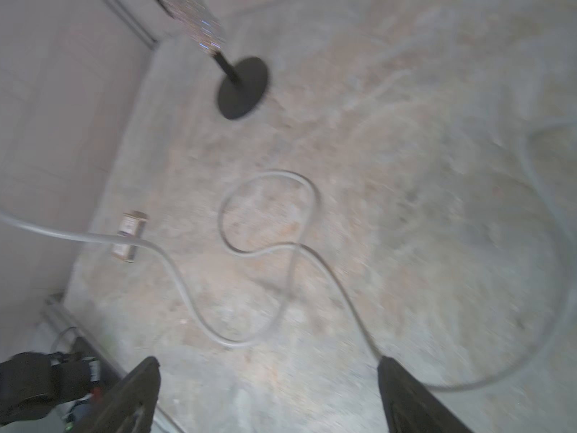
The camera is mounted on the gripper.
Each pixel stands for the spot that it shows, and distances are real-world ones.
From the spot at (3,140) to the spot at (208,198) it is 0.50 m.
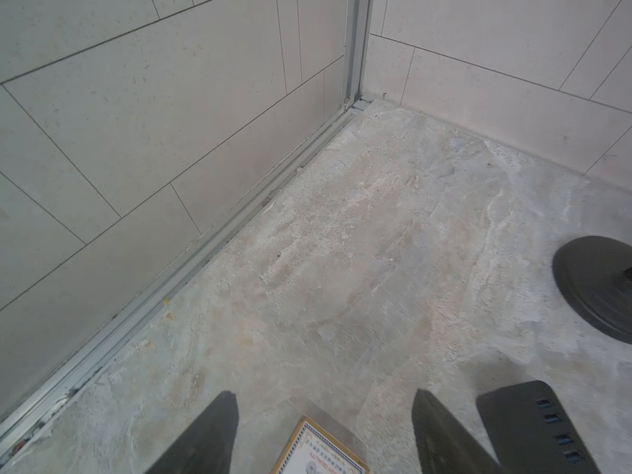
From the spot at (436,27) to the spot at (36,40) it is 0.46 m.
